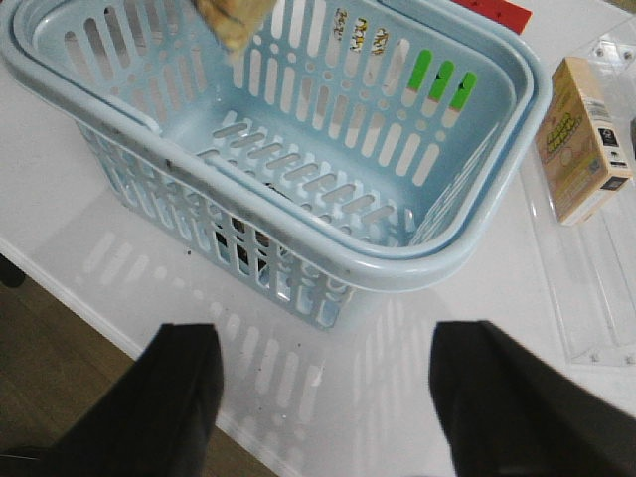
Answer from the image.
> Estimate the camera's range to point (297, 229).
239 millimeters from the camera.
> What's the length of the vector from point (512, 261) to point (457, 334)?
roughly 396 millimeters
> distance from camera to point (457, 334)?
Maybe 104 millimeters.
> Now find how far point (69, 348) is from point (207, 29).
The distance is about 948 millimeters.
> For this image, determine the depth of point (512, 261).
Somewhere near 468 millimeters.
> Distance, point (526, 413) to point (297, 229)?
165 millimeters
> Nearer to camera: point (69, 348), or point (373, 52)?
Point (373, 52), I think.
